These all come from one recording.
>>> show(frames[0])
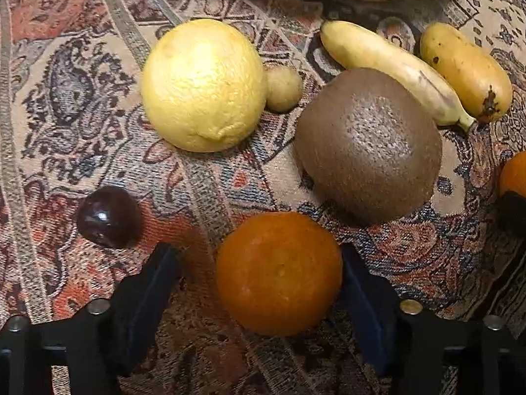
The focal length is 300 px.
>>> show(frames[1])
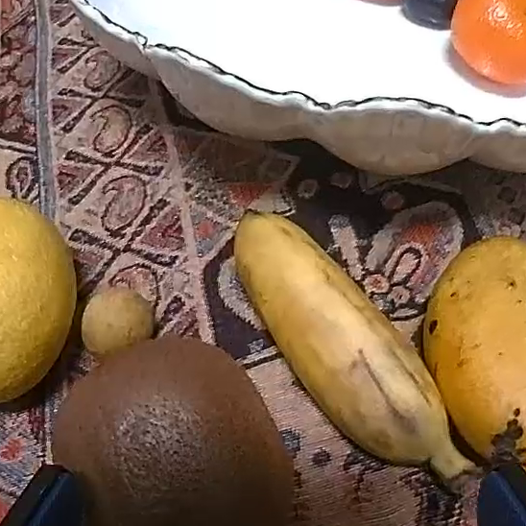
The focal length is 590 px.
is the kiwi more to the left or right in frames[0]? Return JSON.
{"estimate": "right"}
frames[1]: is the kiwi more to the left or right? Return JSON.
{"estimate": "left"}
